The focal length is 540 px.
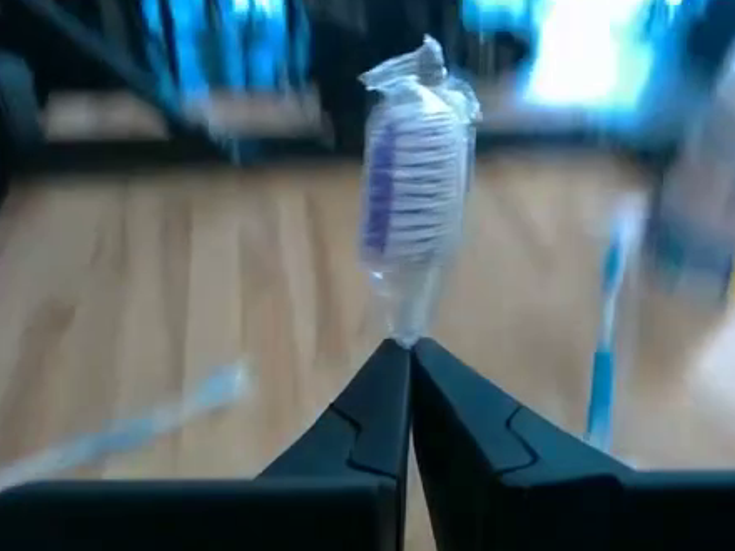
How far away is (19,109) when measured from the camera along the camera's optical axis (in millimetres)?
531

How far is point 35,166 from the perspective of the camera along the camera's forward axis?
0.56 meters

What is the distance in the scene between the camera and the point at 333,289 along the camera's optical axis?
48.2 centimetres

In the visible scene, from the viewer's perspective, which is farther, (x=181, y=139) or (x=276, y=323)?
(x=181, y=139)

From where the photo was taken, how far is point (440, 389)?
8.2 centimetres

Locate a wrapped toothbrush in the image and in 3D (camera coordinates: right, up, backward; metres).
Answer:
(406, 197), at (0.007, 0.015, -0.104)

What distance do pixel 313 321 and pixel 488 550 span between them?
394 millimetres

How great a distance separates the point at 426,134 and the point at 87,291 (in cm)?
43.2

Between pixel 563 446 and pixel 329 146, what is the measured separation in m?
0.59

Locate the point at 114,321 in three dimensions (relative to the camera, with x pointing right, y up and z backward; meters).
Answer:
(-0.203, -0.037, -0.435)

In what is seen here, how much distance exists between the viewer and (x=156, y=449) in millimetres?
355

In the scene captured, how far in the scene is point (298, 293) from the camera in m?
0.48

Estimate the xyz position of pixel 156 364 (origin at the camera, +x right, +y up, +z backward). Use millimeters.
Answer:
(-159, -67, -407)

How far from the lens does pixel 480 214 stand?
1.904 ft

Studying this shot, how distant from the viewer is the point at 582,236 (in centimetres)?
56.6

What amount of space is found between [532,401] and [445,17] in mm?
292

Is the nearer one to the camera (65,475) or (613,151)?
(65,475)

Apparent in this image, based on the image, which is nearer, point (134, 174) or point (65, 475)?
point (65, 475)
